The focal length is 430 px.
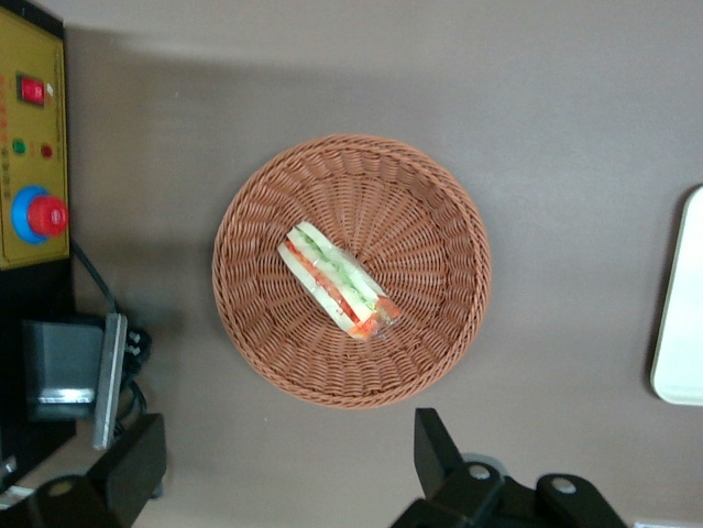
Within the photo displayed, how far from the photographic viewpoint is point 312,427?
0.535 m

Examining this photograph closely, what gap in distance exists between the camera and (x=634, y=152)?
1.566 ft

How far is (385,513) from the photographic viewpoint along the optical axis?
0.551m

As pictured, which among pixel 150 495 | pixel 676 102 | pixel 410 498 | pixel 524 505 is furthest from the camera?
pixel 410 498

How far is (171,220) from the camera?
19.64 inches

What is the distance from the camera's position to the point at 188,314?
515mm

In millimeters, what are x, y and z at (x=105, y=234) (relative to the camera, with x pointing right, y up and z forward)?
(-291, 34, 503)

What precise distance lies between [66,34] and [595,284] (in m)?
0.662

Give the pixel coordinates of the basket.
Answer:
(439, 237)

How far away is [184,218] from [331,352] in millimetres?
233

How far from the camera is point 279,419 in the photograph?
0.534m

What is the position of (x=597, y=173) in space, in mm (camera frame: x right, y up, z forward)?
(280, 103, 481)

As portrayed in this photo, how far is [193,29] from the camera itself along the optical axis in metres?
0.468

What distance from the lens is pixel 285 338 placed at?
0.501m

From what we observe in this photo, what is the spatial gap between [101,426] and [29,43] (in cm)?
38.7

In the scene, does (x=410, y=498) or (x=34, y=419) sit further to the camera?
(x=410, y=498)

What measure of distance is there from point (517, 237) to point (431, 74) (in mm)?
207

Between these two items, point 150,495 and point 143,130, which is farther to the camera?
point 143,130
